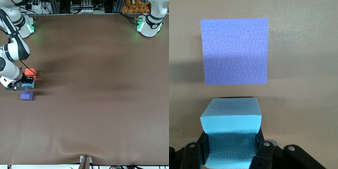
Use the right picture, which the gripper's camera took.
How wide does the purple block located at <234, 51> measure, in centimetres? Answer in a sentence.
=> To fit around the purple block located at <234, 51>, the fingers should spread 6.4 cm.
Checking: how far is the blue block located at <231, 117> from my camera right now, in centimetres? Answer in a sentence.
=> Measured from the camera, the blue block located at <231, 117> is 13.6 cm away.
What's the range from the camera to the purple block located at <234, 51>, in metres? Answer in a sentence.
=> The purple block located at <234, 51> has a depth from the camera of 0.133 m.
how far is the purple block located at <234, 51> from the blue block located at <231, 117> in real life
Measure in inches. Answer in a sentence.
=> The segment joining the blue block located at <231, 117> and the purple block located at <234, 51> has a length of 2.6 in.
